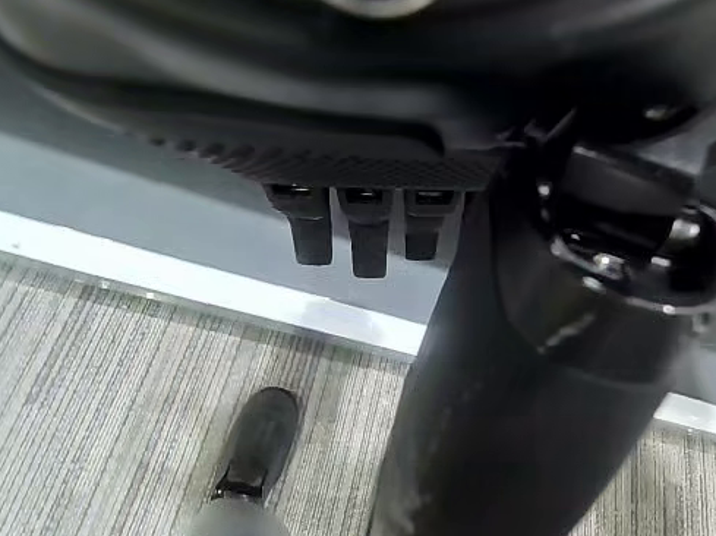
How distant is the surface at [461, 385] from the surface at [557, 131]?
A: 43mm
B: 400mm
C: 191mm
D: 91mm
=> A
The surface at [205, 218] is how far from the camera?
A: 472mm
B: 249mm
=> A
Of the surface at [557, 131] and the surface at [451, 485], which one is farther from the camera?
A: the surface at [557, 131]
B: the surface at [451, 485]
=> B
Which is closer to where the photo was taken from, the surface at [461, 385] or the surface at [243, 330]?
A: the surface at [243, 330]
B: the surface at [461, 385]
=> B
What distance separates the surface at [498, 407] from the camera?
A: 70mm
B: 41mm
=> A
Checking: how far is the surface at [615, 240] from my camera right now?
A: 30mm
B: 59mm
=> B
